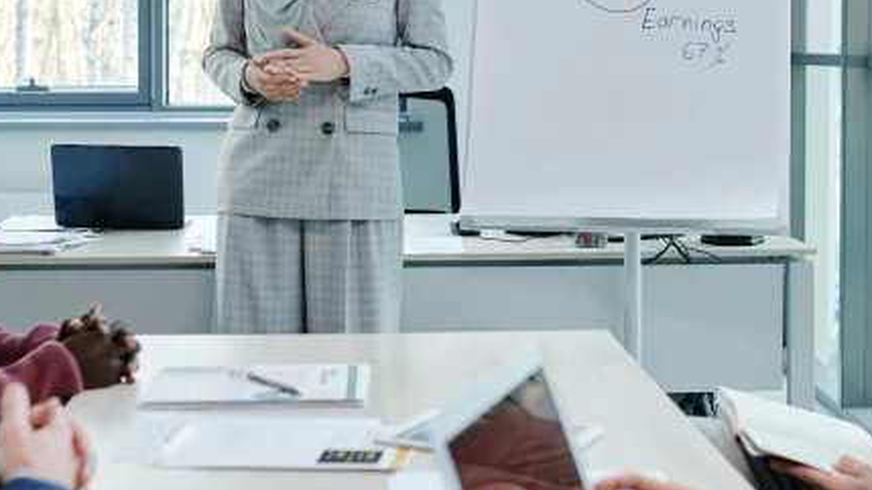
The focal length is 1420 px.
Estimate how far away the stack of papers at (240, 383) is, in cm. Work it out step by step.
Endpoints: (142, 387), (368, 384)
Real size ≈ 31.6 cm
Size in the image = √((368 - 142)² + (387 - 384)²) = 226 px
Depth = focal length × real size / size in the image = 1420 × 31.6 / 226 = 198.5 cm
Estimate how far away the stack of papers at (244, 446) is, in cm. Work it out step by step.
Endpoints: (119, 446), (408, 451)
Real size ≈ 34.6 cm
Size in the image = √((408 - 119)² + (451 - 446)²) = 289 px
Depth = focal length × real size / size in the image = 1420 × 34.6 / 289 = 170.0 cm
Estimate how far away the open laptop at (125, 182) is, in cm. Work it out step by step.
Endpoints: (52, 187), (183, 187)
Real size ≈ 33.5 cm
Size in the image = 183 - 52 = 131 px
Depth = focal length × real size / size in the image = 1420 × 33.5 / 131 = 363.1 cm
